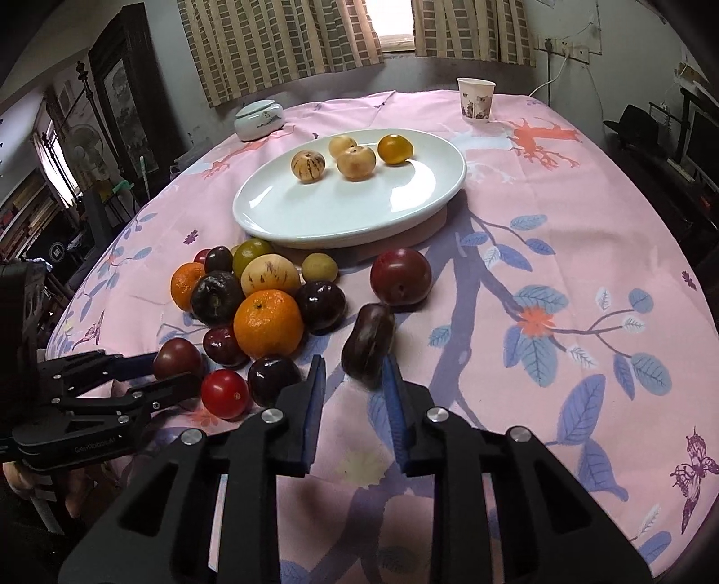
Applying a synthetic depth-of-field filter focused right near the lens, which would lose less detail, the lidded jar or the dark purple oblong fruit located at (369, 344)?
The dark purple oblong fruit.
Suppose the lidded jar and the dark purple oblong fruit located at (369, 344) trade spots. Would the lidded jar then be the one farther left in the image?
No.
Numbering them 1 and 2 from the right in this photo, which gets number 1, the paper cup or the lidded jar?
The paper cup.
If the paper cup is the target, which direction of camera turn would correct the aim, left or right?
Right.
Assuming identical actual sizes, which would cover more pixels: the paper cup or the dark purple oblong fruit located at (369, 344)?
The dark purple oblong fruit.
